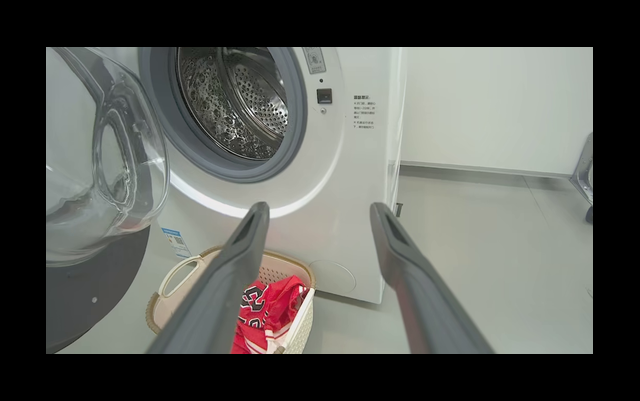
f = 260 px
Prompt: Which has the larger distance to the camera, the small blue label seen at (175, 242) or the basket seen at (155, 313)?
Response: The small blue label.

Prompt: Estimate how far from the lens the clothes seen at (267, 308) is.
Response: 19.7 inches.

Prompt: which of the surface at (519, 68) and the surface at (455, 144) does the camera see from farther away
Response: The surface at (455, 144).

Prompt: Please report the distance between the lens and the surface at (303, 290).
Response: 18.8 inches.

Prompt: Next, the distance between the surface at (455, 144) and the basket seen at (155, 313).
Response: 38.7 inches.

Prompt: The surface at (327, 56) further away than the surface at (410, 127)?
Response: Nope.

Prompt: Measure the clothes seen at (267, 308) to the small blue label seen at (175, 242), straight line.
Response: 13.1 inches.

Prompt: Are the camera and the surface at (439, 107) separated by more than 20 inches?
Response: Yep.

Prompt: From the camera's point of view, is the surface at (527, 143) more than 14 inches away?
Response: Yep.

